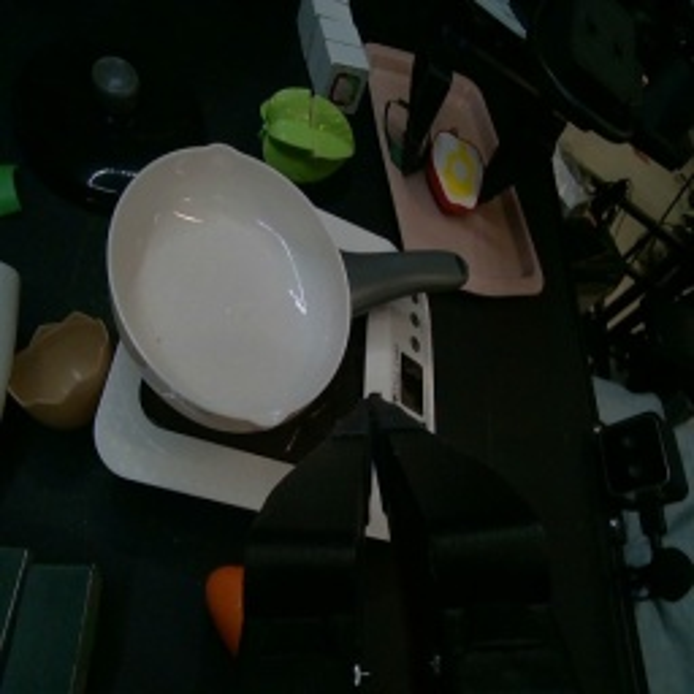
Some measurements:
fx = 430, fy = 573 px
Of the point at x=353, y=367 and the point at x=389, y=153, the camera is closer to the point at x=353, y=367.
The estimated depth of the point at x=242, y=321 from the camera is 17 cm.
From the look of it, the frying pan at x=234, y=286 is 17 cm from the camera.
